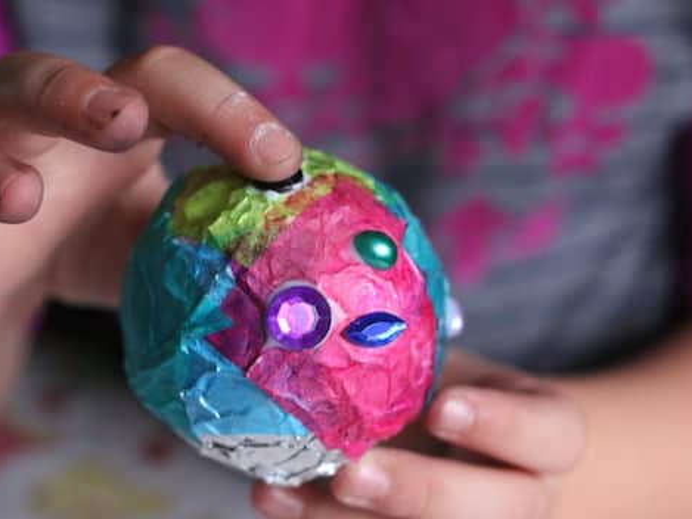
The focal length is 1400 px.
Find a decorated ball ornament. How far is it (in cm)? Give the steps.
Pixel: (286, 316)
Endpoints: (121, 319), (461, 319)
Apparent size = 461 - 121 = 340 px
True size ≈ 6.6 cm
Distance = focal length × true size / apparent size = 1400 × 6.6 / 340 = 27.2 cm
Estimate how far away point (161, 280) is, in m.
0.276
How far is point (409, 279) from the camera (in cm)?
27.9
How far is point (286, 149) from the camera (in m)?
0.270
